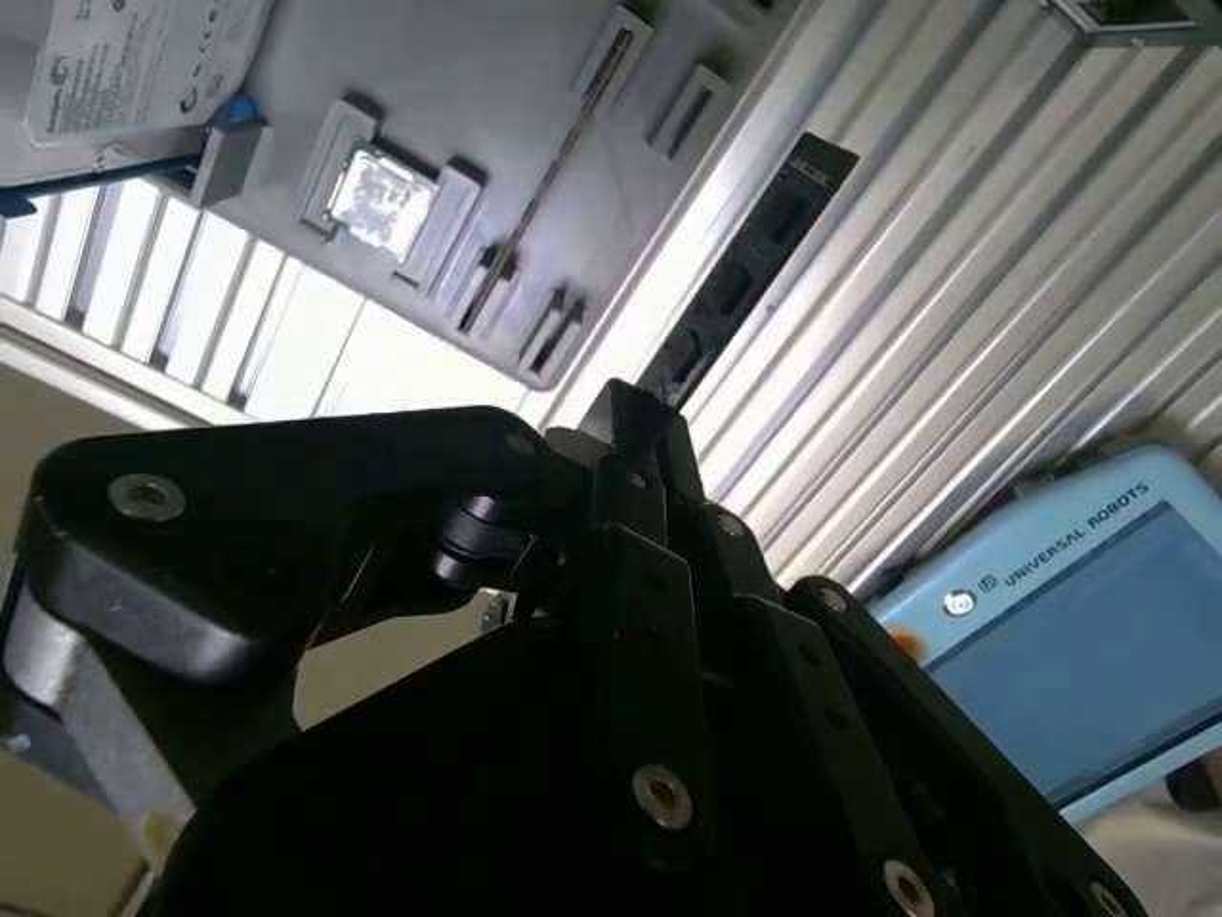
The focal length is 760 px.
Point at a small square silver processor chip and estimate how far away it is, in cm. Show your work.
Location: (384, 199)
Endpoints: (340, 180), (421, 224)
Apparent size = √((421 − 340)² + (224 − 180)²) = 92 px
True size ≈ 3.6 cm
Depth = focal length × true size / apparent size = 760 × 3.6 / 92 = 29.7 cm
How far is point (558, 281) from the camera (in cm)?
33.5
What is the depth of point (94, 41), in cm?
20.2
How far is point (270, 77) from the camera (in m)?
0.30
